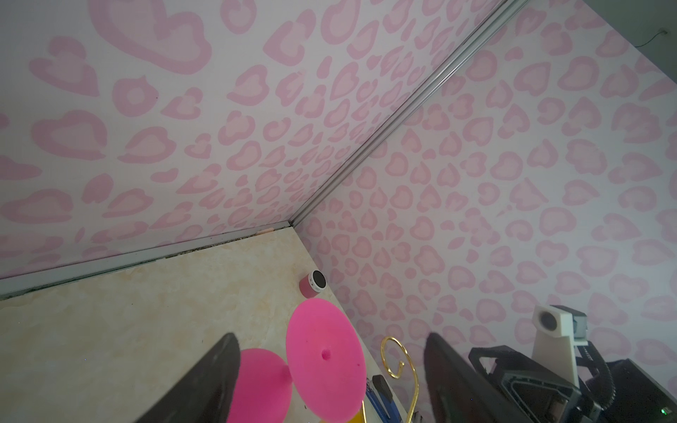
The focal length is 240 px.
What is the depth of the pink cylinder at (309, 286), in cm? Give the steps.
True span ≈ 7.9 cm
Edges: (301, 292), (324, 276)
Span in the image = √((324 - 301)² + (292 - 276)²) = 28 px
Depth = focal length × true span / span in the image = 240 × 7.9 / 28 = 67.7 cm
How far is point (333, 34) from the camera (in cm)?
35.8
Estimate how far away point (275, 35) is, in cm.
30.3
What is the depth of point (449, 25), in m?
0.52
